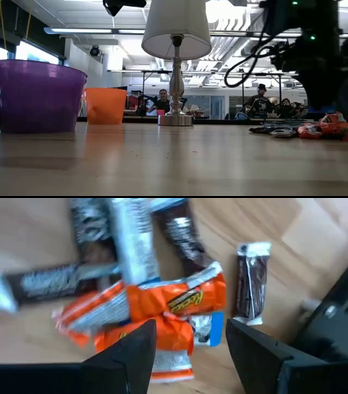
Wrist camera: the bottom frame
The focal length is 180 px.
Operator: Along the gripper's axis, how far is the candy at (x=163, y=306) ahead of the jaws? Roughly is fine.
Robot: ~1 inch
Operator: Is the candy at (x=163, y=306) located on the left relative to the gripper in this image? True or false?
Robot: true
